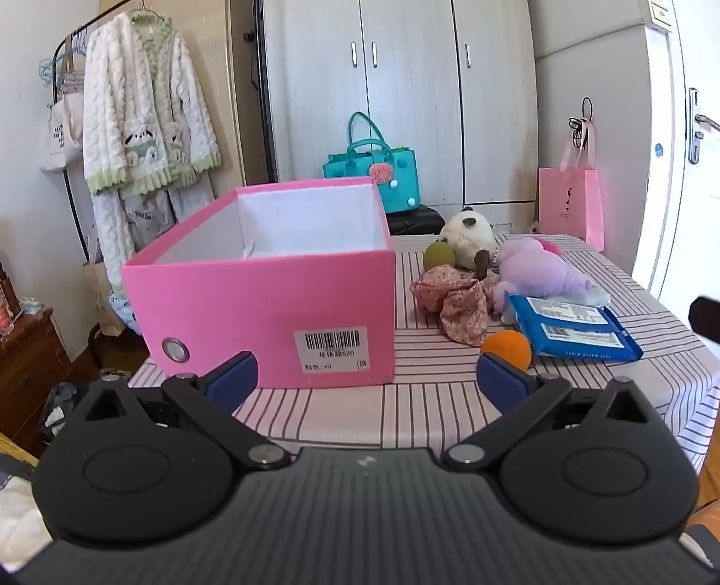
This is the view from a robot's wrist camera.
The image puts the spot at pixel (509, 424) at a depth of 2.7 inches.
Straight-line distance, the spot at pixel (575, 171) to the spot at pixel (485, 44): 23.0 inches.
The depth gap between the spot at pixel (489, 410) and the farther spot at pixel (123, 318) is 34.2 inches.
The range from the camera to the spot at pixel (211, 65) is 38.8 inches.
Subtracting the depth of the spot at pixel (575, 171) from that of the spot at pixel (320, 108) gives 8.2 inches.
